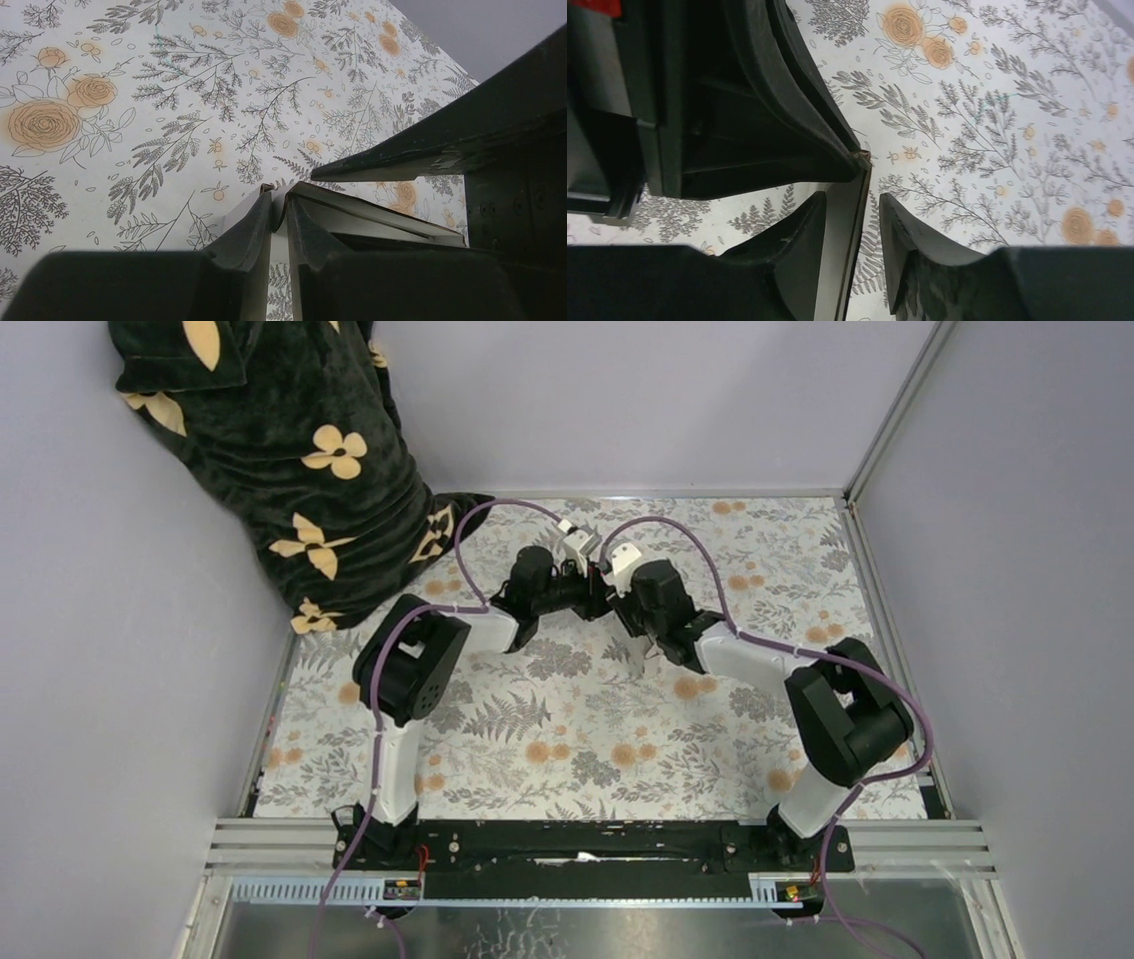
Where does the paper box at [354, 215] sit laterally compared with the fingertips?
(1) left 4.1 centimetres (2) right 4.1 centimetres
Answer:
2
